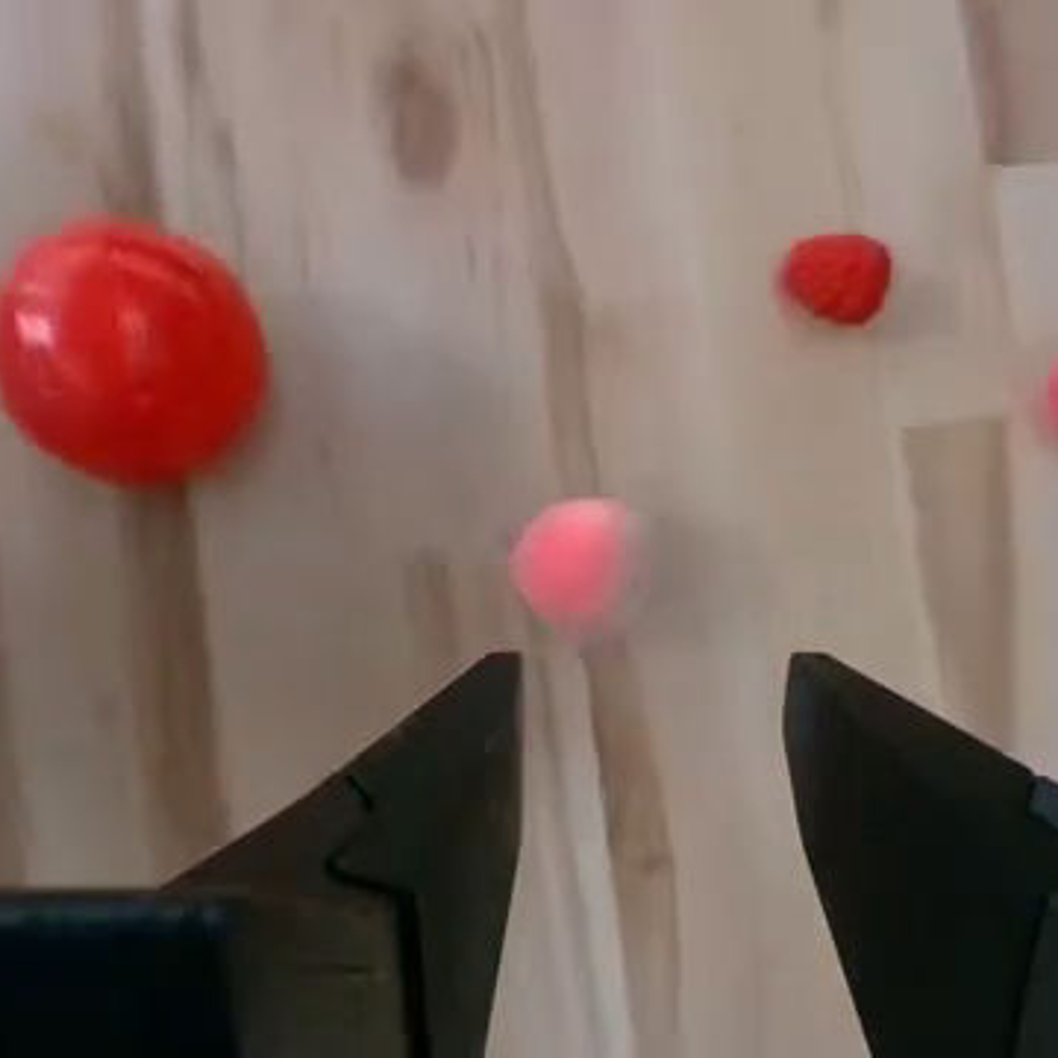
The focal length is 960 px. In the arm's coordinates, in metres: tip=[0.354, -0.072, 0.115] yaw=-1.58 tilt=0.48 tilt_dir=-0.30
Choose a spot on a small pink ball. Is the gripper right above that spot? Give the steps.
Small pink ball: at (574, 553)
Going straight down, the gripper lands at: (549, 673)
Error right in the image ≈ 0.004 m
Error up in the image ≈ 0.027 m
Image right, in the arm's axes = (cos(yaw), sin(yaw)) = (cos(-1.58), sin(-1.58)) = (-0.009, -1.000)
Image up, in the arm's axes = (-sin(yaw), cos(yaw)) = (1.000, -0.009)
Move = error right × image right + error up × image up = 0.004 × (-0.009, -1.000) + 0.027 × (1.000, -0.009) = (0.027, -0.004) m
Target = tip + move = (0.354, -0.072) + (0.027, -0.004) = (0.381, -0.076) m
Distance to move = √(0.027² + (-0.004)²) = 0.027 m
Lined up (within 0.02 m)? 0.027 ≥ 0.02, so no
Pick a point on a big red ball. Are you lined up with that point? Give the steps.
Big red ball: at (124, 324)
Going straight down, the gripper lands at: (549, 673)
Error right in the image ≈ -0.091 m
Error up in the image ≈ 0.070 m
Image right, in the arm's axes = (cos(yaw), sin(yaw)) = (cos(-1.58), sin(-1.58)) = (-0.009, -1.000)
Image up, in the arm's axes = (-sin(yaw), cos(yaw)) = (1.000, -0.009)
Move = error right × image right + error up × image up = -0.091 × (-0.009, -1.000) + 0.070 × (1.000, -0.009) = (0.071, 0.090) m
Target = tip + move = (0.354, -0.072) + (0.071, 0.090) = (0.425, 0.018) m
Distance to move = √(0.071² + 0.090²) = 0.115 m
Lined up (within 0.02 m)? 0.115 ≥ 0.02, so no
